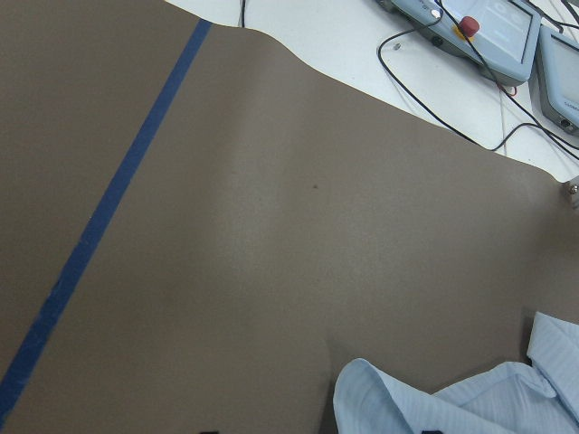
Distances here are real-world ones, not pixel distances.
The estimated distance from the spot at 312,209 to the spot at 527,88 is 0.578 meters.
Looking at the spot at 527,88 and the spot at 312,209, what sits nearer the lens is the spot at 312,209.
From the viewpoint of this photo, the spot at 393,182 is 0.334 meters away.
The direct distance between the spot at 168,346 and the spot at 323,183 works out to 0.156 meters.
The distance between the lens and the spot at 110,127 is 0.268 meters.
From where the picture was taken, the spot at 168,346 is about 0.222 meters away.
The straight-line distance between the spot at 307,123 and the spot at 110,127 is 0.143 meters.
